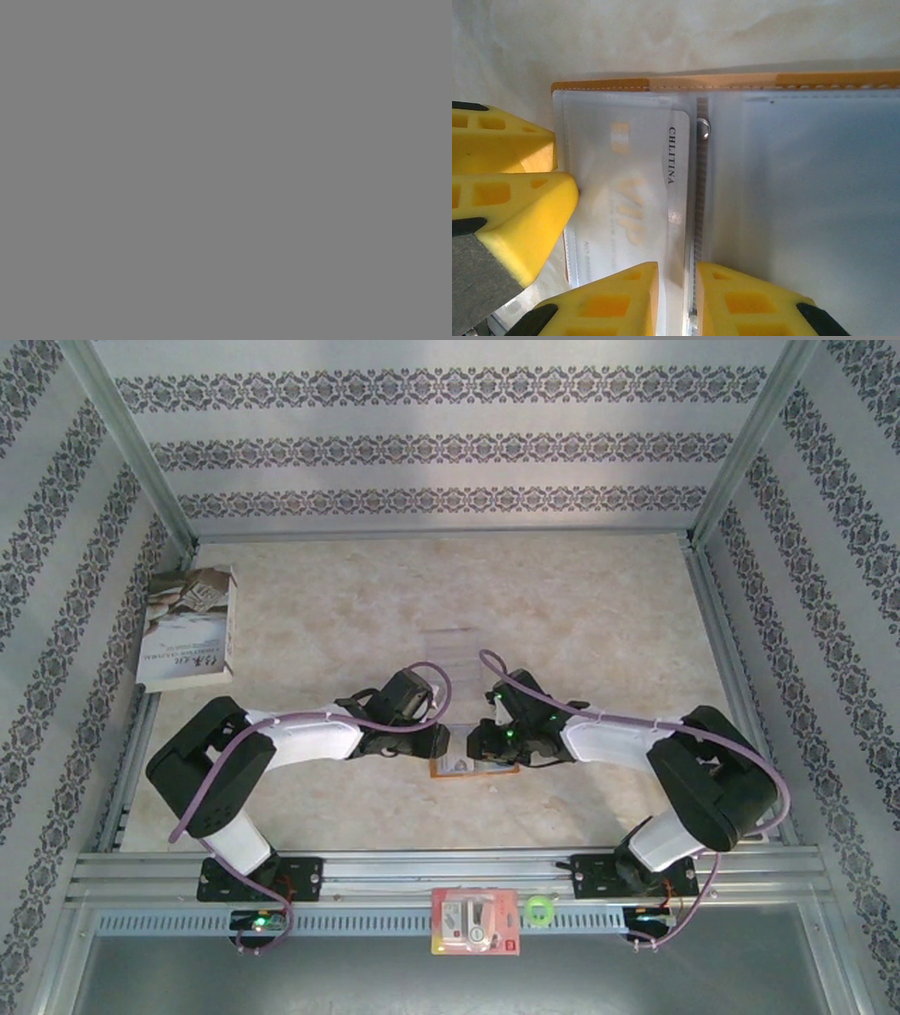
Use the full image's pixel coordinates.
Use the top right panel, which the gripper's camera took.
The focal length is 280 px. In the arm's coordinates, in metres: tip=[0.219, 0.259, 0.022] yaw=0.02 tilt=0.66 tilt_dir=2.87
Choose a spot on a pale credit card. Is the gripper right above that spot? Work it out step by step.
Pale credit card: at (642, 196)
Spot straight below the gripper: (687, 267)
Error right in the image ≈ -0.021 m
Error up in the image ≈ 0.021 m
Image right, in the arm's axes = (cos(yaw), sin(yaw)) = (cos(0.02), sin(0.02)) = (1.000, 0.020)
Image up, in the arm's axes = (-sin(yaw), cos(yaw)) = (-0.020, 1.000)
Move = error right × image right + error up × image up = -0.021 × (1.000, 0.020) + 0.021 × (-0.020, 1.000) = (-0.021, 0.021) m
Target = tip + move = (0.219, 0.259) + (-0.021, 0.021) = (0.198, 0.280) m
Distance to move = √((-0.021)² + 0.021²) = 0.030 m
Lined up (within 0.02 m)? 0.030 ≥ 0.02, so no
